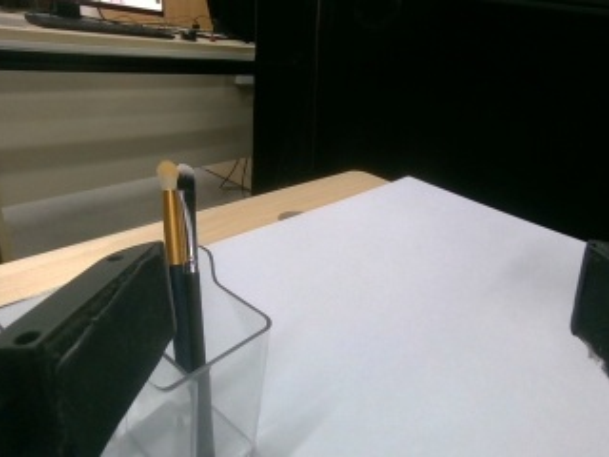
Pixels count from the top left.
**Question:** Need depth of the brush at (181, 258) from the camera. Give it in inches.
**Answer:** 7.8

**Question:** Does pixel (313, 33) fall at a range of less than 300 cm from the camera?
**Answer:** Yes

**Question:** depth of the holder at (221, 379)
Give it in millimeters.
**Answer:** 169

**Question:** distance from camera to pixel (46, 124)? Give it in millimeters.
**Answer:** 1303

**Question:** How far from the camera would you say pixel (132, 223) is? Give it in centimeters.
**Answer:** 174.5

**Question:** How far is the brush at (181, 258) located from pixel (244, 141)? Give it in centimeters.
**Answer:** 185.5

